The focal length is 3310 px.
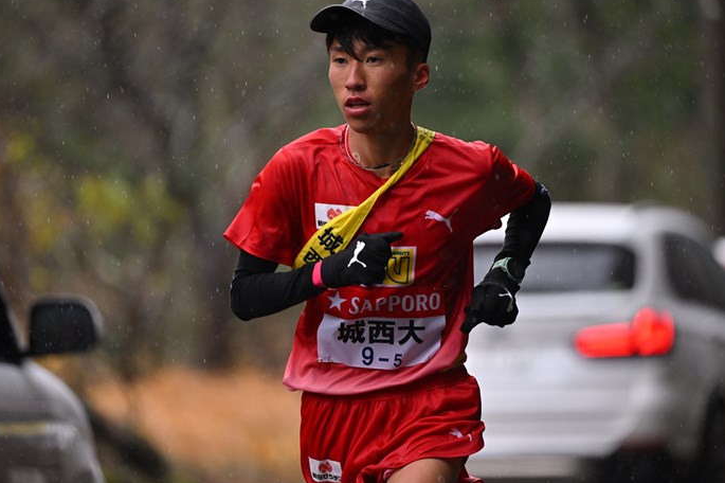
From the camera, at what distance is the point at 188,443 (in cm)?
3665

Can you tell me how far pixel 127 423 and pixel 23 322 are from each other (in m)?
5.34

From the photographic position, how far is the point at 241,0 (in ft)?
143

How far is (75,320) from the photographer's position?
10.9 m

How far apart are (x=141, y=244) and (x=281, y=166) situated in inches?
1141

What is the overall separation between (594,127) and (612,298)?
41.2m

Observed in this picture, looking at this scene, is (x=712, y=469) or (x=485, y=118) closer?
(x=712, y=469)

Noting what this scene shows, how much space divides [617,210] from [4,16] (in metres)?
16.7

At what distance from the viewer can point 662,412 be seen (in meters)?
20.8

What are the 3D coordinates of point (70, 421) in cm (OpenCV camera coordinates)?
(-102, 63, 1159)

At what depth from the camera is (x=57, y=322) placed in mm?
10849

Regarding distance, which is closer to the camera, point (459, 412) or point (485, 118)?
point (459, 412)

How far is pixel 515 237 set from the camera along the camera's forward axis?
10103 mm

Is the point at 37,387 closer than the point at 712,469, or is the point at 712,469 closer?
the point at 37,387

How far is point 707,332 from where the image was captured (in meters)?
22.2

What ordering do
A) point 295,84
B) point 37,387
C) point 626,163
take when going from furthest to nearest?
1. point 626,163
2. point 295,84
3. point 37,387

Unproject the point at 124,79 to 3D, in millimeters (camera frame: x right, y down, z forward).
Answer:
(-2849, -1931, 39580)

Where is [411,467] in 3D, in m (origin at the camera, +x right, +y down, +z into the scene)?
(0.13, 0.62, 9.02)

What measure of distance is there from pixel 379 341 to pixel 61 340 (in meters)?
1.80

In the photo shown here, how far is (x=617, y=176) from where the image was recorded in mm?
67017

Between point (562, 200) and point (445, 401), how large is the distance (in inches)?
2156

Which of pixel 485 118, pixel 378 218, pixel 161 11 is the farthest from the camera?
pixel 485 118

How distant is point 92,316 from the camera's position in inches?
436
